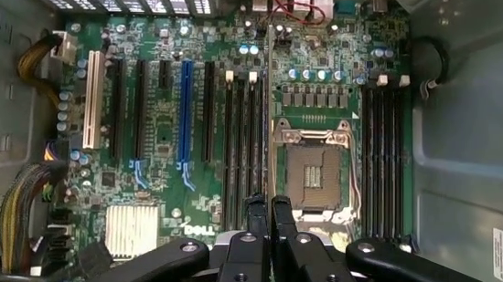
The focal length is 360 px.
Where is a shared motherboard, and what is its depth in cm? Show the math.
Location: (187, 118)
Edges: (50, 141), (407, 122)
Size in pixels = sqrt((407 - 50)^2 + (141 - 122)^2) = 358 px
Real size ≈ 31.3 cm
Depth = focal length * real size / size in pixels = 360 * 31.3 / 358 = 31.5 cm
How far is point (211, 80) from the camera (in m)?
0.32
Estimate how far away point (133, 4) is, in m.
0.31
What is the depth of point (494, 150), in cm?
22.2
